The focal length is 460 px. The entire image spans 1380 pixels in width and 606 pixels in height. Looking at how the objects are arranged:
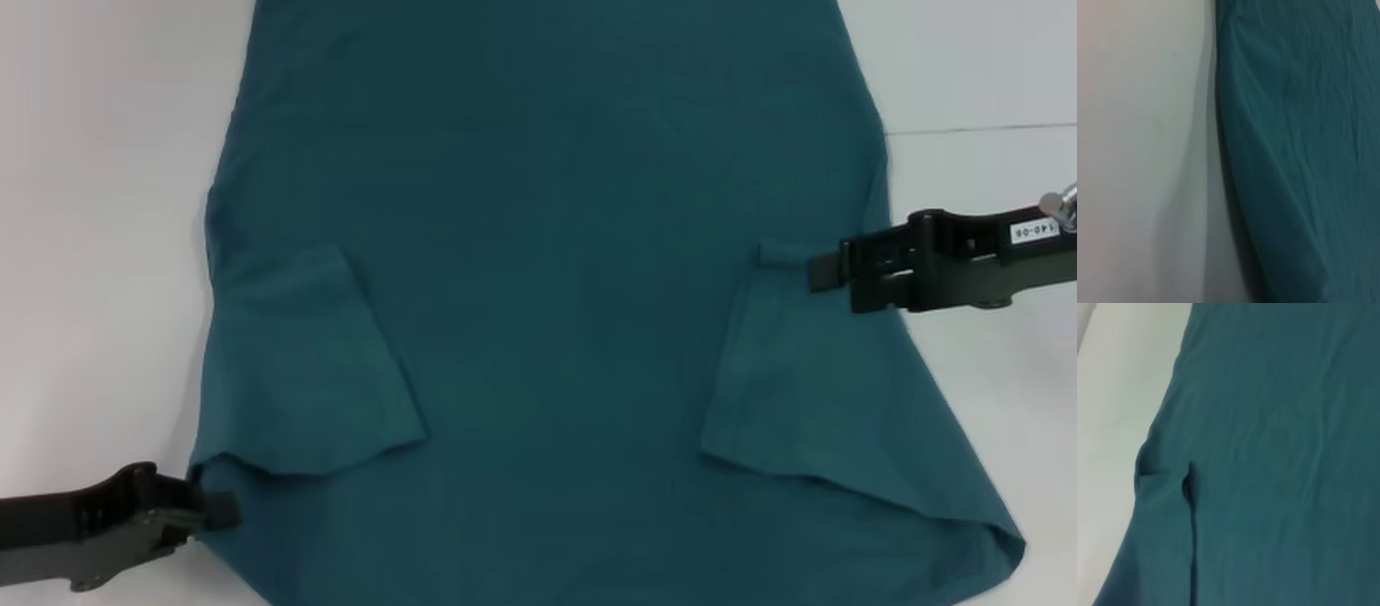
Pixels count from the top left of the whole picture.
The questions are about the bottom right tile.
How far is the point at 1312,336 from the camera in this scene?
17.56 inches

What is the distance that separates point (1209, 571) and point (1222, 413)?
17.1cm

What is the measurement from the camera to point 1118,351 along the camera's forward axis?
2.597ft

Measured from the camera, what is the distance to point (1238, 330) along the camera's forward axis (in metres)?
0.545

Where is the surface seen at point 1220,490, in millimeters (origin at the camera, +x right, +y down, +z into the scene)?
(-8, 35, 457)

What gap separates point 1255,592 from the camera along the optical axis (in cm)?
37.7

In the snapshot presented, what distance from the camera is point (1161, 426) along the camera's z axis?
0.581 m

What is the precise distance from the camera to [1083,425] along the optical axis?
2.533 ft

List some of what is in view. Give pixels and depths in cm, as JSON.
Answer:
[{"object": "white table", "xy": [1091, 451], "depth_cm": 71.2}, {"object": "teal shirt", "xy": [1328, 428], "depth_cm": 38.7}]

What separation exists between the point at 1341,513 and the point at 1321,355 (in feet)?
0.521

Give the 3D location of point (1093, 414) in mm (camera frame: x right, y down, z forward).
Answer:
(-218, -65, 762)

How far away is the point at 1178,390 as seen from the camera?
0.590 metres

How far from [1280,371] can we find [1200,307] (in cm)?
22.8

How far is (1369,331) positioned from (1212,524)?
0.227 m

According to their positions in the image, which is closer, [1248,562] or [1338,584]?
[1338,584]

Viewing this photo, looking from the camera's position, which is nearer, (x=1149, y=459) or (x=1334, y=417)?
(x=1334, y=417)

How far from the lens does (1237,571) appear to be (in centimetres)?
40.0

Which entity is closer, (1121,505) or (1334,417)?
(1334,417)
